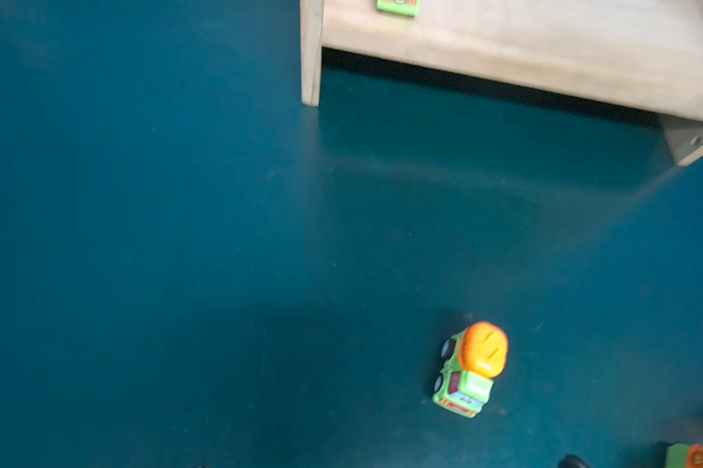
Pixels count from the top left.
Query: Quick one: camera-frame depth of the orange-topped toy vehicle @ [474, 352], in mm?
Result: 201 mm
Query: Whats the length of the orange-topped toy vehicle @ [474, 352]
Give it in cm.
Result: 5.6 cm
